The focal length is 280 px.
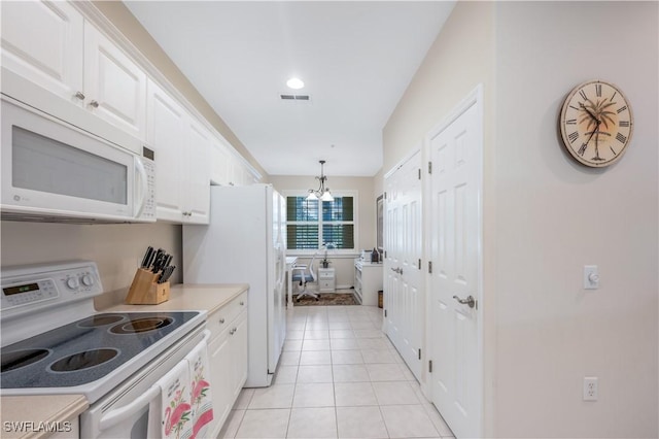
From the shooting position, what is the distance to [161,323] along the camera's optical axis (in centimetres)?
143

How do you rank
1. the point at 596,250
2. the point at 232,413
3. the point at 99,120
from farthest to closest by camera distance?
1. the point at 232,413
2. the point at 596,250
3. the point at 99,120

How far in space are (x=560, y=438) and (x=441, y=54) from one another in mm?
2355

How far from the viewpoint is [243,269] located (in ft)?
8.31

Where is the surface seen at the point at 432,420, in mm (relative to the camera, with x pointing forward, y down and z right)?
(2016, 1441, 741)

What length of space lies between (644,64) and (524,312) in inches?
55.4

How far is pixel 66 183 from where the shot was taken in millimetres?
1013

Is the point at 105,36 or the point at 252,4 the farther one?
the point at 252,4

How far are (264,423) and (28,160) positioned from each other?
206 centimetres

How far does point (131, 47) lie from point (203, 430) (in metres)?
2.06

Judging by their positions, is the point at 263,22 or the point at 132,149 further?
the point at 263,22

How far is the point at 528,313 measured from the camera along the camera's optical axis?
1.39 meters

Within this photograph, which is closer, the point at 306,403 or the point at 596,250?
the point at 596,250

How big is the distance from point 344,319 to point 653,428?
333cm

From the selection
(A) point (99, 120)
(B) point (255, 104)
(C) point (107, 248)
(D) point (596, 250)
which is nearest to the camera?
(A) point (99, 120)

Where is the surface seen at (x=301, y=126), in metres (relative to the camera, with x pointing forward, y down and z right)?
(3.74, -1.24, -0.38)

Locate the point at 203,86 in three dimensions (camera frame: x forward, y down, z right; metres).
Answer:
(2.73, -1.29, -1.22)

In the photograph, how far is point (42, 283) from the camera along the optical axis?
1.24 meters

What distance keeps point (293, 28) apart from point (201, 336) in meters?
2.06

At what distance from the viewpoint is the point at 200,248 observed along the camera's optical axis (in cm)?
252

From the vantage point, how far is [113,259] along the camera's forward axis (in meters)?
1.77

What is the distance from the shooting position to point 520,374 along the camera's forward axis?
1385mm

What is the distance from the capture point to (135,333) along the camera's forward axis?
1.28 meters
